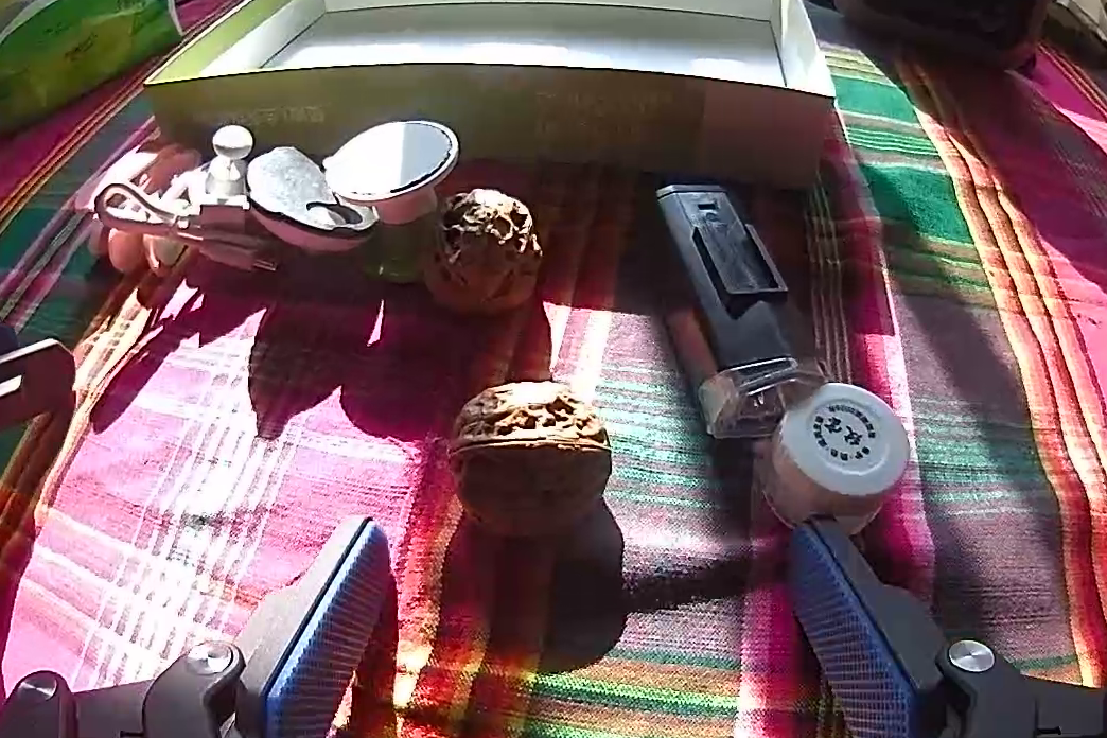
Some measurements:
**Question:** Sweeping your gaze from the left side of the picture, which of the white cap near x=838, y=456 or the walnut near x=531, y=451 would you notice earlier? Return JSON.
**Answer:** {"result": "the walnut"}

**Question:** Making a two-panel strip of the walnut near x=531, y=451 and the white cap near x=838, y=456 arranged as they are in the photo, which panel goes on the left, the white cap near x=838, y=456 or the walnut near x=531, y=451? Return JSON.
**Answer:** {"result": "the walnut"}

